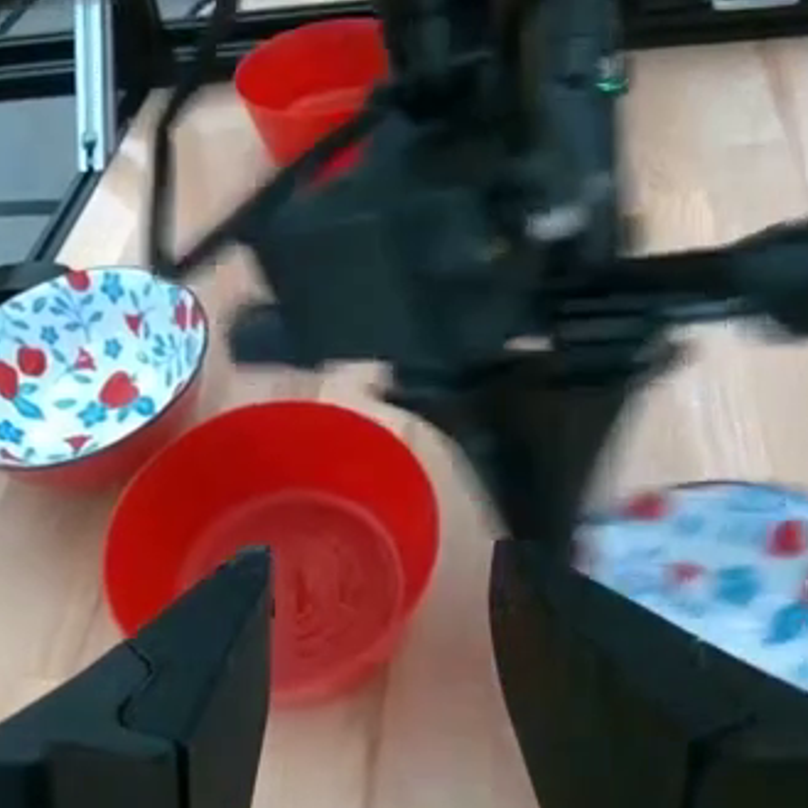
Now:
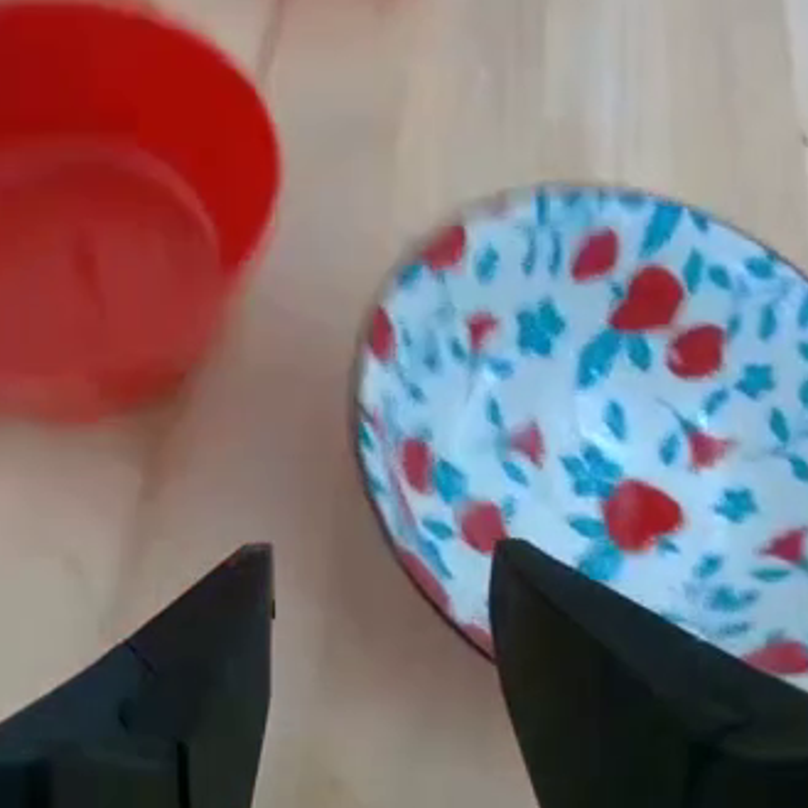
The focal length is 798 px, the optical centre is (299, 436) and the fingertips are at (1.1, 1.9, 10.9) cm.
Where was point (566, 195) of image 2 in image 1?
[677, 491]
